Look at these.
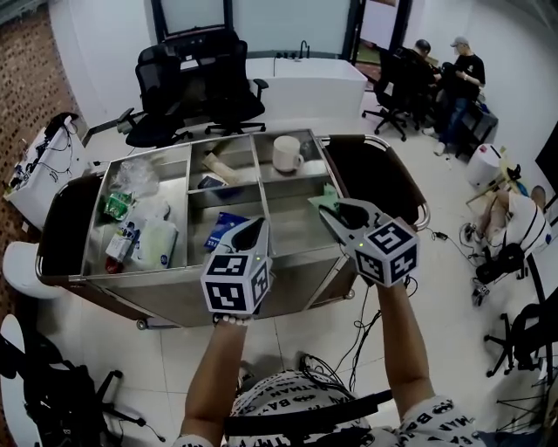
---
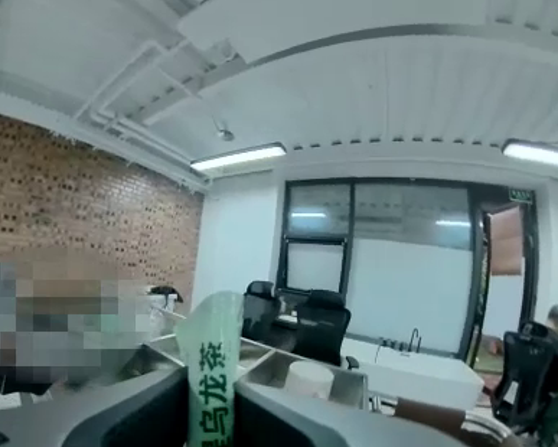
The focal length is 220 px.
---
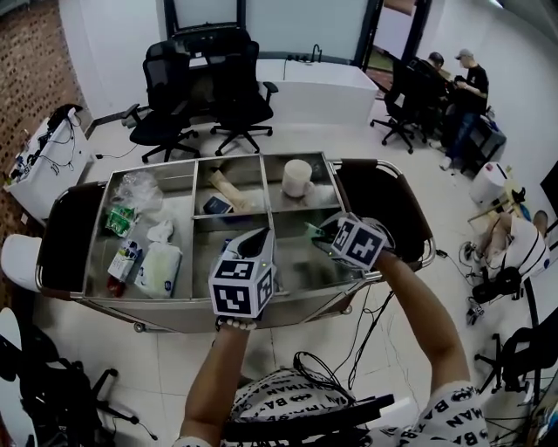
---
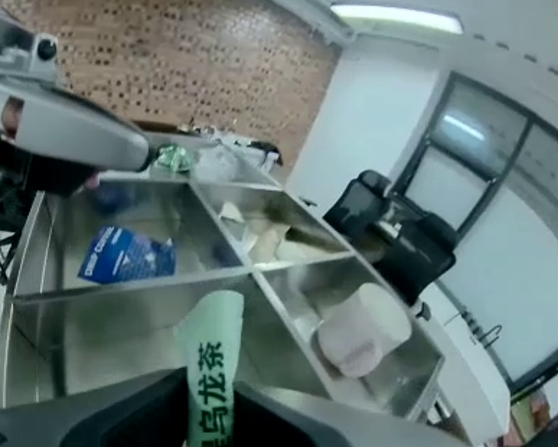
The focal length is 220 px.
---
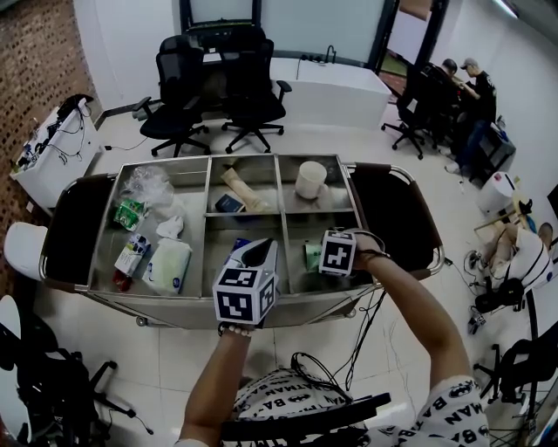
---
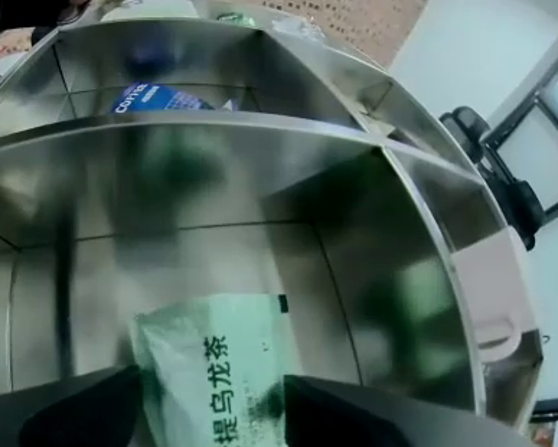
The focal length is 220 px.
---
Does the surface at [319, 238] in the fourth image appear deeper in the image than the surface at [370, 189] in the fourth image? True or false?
false

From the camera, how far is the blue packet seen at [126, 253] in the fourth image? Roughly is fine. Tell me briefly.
0.2 meters.

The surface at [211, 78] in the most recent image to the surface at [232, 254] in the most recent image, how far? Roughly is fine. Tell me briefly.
Around 0.2 meters.

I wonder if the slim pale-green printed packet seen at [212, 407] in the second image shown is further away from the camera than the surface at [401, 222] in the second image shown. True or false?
false

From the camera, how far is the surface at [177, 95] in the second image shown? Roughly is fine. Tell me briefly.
1.7 meters or so.

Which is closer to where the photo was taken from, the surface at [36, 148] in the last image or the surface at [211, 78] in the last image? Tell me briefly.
The surface at [36, 148] in the last image, by the look of it.

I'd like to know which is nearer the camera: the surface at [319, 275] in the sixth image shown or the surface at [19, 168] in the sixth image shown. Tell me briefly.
Should be the surface at [19, 168] in the sixth image shown.

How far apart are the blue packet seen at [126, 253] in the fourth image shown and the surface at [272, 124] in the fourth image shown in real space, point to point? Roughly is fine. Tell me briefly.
About 2.9 meters apart.

